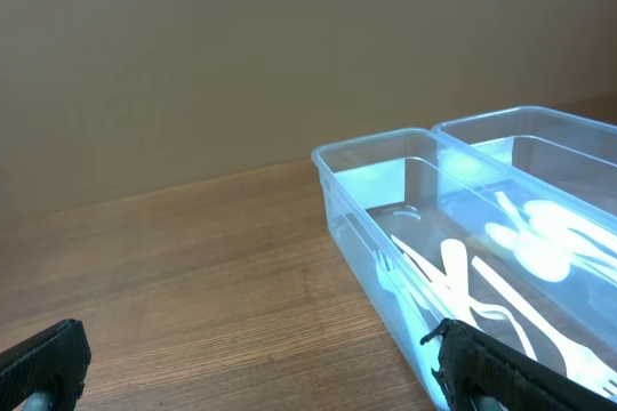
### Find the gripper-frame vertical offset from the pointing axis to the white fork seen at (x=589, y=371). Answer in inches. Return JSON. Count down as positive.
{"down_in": 5.4}

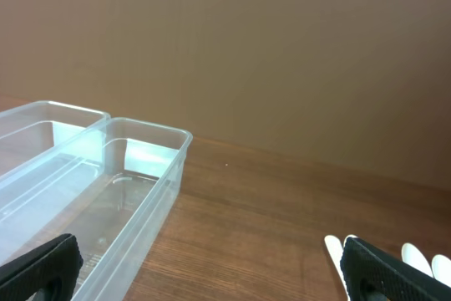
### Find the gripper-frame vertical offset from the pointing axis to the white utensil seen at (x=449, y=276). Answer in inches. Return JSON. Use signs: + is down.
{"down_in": 8.3}

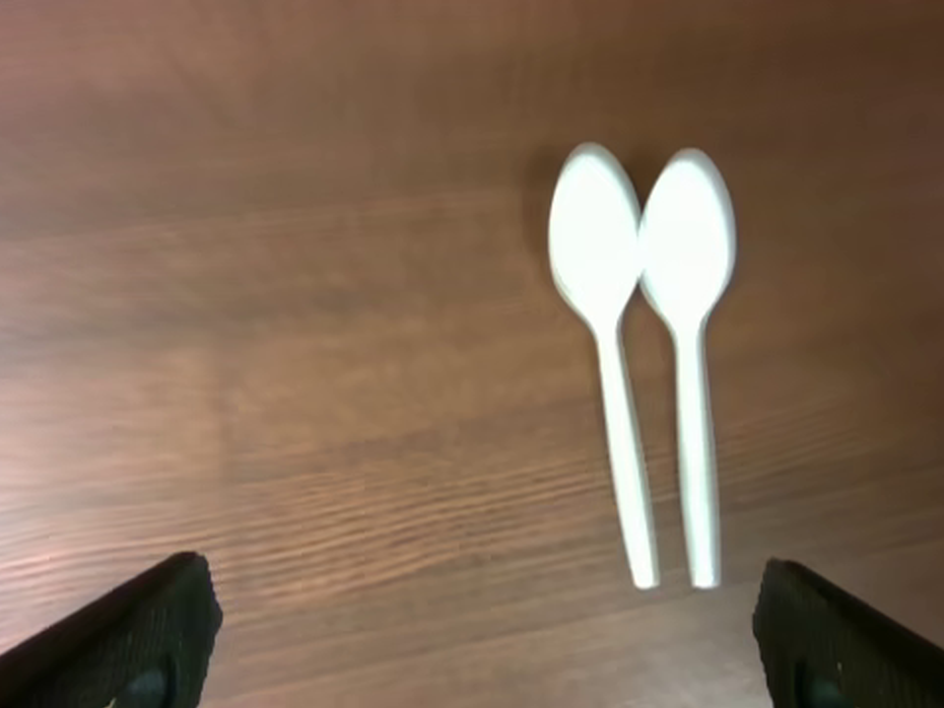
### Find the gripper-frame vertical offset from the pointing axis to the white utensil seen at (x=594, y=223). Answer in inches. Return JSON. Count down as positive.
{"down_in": -0.6}

